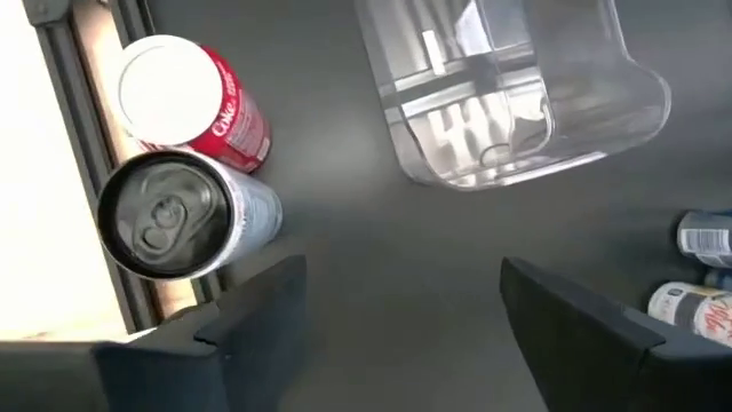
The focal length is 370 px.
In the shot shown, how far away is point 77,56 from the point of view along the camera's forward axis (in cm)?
28.1

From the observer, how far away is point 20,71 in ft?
0.94

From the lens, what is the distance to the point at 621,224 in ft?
1.13

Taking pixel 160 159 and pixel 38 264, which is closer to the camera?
pixel 160 159

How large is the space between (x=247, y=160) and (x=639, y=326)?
0.809 ft

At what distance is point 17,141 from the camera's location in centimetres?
29.1

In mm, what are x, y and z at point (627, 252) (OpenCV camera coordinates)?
(243, 40, 345)

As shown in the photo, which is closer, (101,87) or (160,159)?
(160,159)

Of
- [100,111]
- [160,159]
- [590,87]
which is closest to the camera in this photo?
[160,159]

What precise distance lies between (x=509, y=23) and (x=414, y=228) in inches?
8.07

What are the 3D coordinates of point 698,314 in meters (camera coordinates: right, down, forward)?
(0.265, 0.084, 0.295)

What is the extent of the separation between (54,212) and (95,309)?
85 millimetres

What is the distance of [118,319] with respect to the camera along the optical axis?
0.29 meters

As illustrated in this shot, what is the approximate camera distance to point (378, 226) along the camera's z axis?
1.061 feet

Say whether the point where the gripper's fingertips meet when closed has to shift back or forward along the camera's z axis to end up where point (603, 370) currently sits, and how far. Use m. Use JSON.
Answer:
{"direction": "back", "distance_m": 0.044}

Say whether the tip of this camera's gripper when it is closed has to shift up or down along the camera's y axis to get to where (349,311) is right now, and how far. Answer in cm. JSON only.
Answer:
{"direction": "down", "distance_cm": 7.0}

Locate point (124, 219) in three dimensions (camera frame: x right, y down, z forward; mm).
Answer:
(-101, 4, 151)

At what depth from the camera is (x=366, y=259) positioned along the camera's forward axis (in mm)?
322

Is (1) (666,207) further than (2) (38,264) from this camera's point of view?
Yes

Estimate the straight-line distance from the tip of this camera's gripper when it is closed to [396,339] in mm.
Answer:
236

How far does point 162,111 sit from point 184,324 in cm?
15.4

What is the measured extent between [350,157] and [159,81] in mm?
165

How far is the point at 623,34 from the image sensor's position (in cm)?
34.5

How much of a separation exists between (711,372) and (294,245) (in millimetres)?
290

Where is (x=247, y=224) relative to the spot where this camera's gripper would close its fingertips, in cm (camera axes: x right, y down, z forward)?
(-6.9, -1.2, 7.0)

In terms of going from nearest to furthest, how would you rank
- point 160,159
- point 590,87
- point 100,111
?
1. point 160,159
2. point 100,111
3. point 590,87

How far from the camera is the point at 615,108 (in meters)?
0.28
